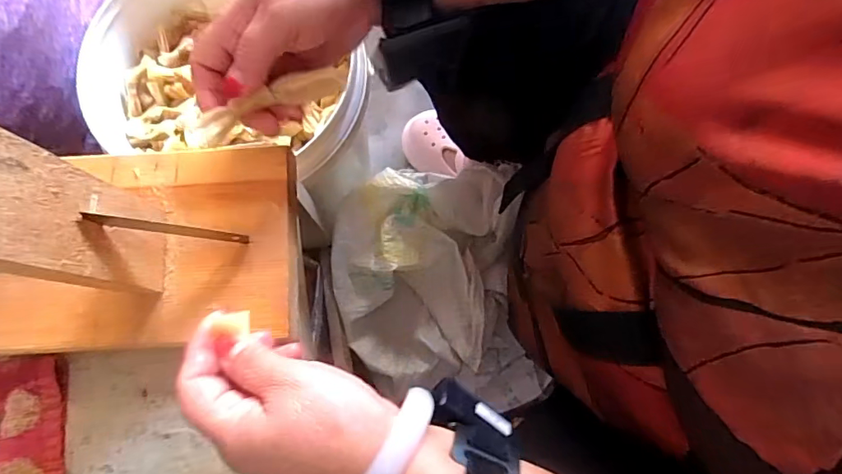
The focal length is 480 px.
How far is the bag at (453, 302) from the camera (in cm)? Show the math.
Endpoints: (501, 165), (501, 412)
Actual size ≈ 30.0 cm
Apparent size = 412 - 165 = 247 px
Distance = focal length * actual size / apparent size = 480 * 30.0 / 247 = 58.3 cm
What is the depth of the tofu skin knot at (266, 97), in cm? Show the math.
Endpoints: (185, 138), (346, 69)
Actual size ≈ 11.3 cm
Apparent size = sqrt((346 - 185)^2 + (138 - 69)^2) = 175 px
Distance = focal length * actual size / apparent size = 480 * 11.3 / 175 = 31.0 cm
